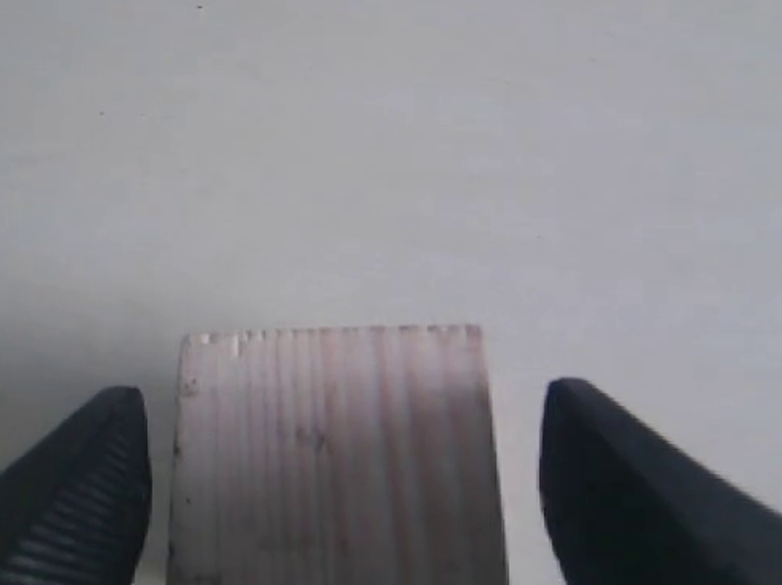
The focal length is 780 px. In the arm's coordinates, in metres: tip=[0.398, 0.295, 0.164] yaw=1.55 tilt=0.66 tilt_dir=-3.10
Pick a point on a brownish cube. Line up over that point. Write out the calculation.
Brownish cube: at (330, 484)
Where the gripper would land: (345, 443)
Gap right in the picture ≈ -0.002 m
Gap up in the picture ≈ -0.006 m
Picture right, in the arm's axes = (cos(yaw), sin(yaw)) = (cos(1.55), sin(1.55)) = (0.021, 1.000)
Picture up, in the arm's axes = (-sin(yaw), cos(yaw)) = (-1.000, 0.021)
Move = gap right × picture right + gap up × picture up = -0.002 × (0.021, 1.000) + (-0.006) × (-1.000, 0.021) = (0.006, -0.002) m
Goal = tip + move = (0.398, 0.295) + (0.006, -0.002) = (0.404, 0.293) m
Distance to move = √(0.006² + (-0.002)²) = 0.006 m
Lined up already (within 0.02 m)? 0.006 < 0.02, so yes
